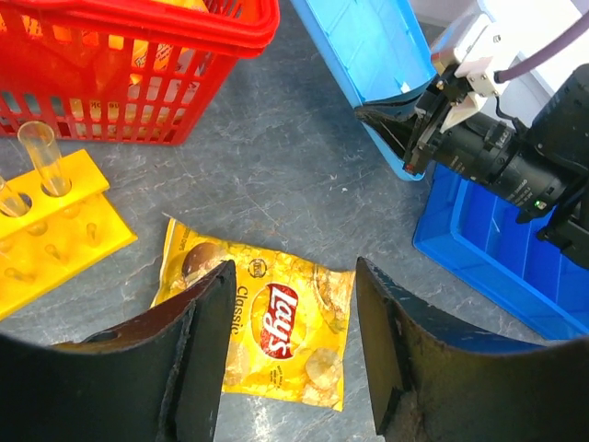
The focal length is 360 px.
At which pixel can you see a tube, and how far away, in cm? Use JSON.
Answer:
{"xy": [40, 157], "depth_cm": 22.8}

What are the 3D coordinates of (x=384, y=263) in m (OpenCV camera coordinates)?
(0.123, 0.061, 0.529)

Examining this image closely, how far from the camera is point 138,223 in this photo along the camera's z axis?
1.322 ft

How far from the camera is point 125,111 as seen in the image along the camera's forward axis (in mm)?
340

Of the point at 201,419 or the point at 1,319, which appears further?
the point at 1,319

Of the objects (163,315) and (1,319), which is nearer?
(163,315)

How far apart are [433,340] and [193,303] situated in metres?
0.061

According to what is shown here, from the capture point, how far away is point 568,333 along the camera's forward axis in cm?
58.3

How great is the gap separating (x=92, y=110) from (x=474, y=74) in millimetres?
325

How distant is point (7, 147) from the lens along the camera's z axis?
369 mm

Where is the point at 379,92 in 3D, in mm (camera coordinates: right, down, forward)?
(97, -159, 440)

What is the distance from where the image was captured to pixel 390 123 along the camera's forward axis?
1.210 ft

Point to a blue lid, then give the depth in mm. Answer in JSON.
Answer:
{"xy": [376, 64], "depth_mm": 446}

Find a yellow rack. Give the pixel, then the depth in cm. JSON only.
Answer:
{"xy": [55, 229], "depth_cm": 35.6}

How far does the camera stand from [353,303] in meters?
0.491

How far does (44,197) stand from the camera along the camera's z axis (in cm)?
29.2

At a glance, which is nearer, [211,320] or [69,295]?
[211,320]

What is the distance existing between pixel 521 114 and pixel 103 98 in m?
0.606

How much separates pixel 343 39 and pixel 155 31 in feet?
0.796

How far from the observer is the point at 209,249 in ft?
1.326

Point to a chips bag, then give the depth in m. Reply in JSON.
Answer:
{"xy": [267, 336], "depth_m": 0.412}

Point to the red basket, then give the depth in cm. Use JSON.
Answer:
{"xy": [139, 82], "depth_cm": 29.3}
